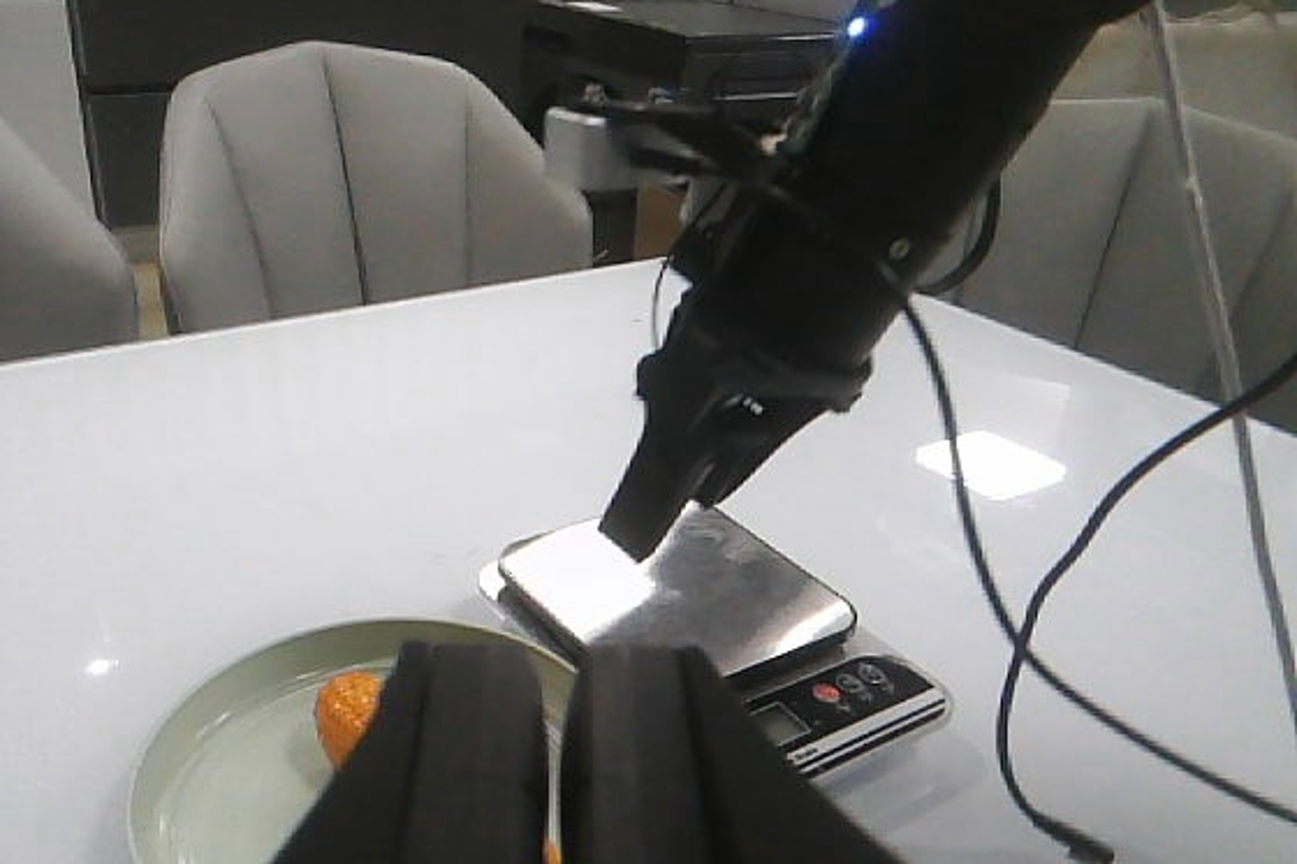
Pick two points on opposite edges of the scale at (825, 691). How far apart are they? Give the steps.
Physical size ≈ 20.6 cm
Edge pixels: (546, 535), (930, 727)
Size in the image = √((930 − 546)² + (727 − 535)²) = 429 px
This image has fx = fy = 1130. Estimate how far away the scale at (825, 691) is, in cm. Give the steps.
Distance = focal length × physical size / size in the image = 1130 × 20.6 / 429 = 54.3 cm
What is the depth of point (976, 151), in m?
0.329
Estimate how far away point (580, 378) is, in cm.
88.3
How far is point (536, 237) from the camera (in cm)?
130.3
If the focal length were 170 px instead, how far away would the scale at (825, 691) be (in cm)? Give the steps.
Distance = focal length × physical size / size in the image = 170 × 20.6 / 429 = 8.2 cm
